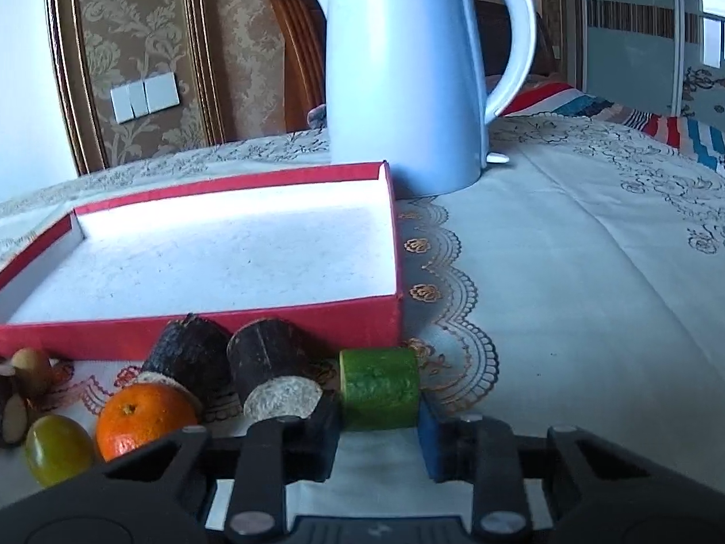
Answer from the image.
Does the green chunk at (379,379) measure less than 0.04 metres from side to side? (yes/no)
yes

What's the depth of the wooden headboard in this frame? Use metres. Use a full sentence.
The distance from the camera to the wooden headboard is 1.048 metres.

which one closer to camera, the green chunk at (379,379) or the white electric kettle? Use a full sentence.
For the green chunk at (379,379) versus the white electric kettle, closer to the camera is the green chunk.

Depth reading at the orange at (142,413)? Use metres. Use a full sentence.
Seen from the camera, the orange at (142,413) lies at a depth of 0.140 metres.

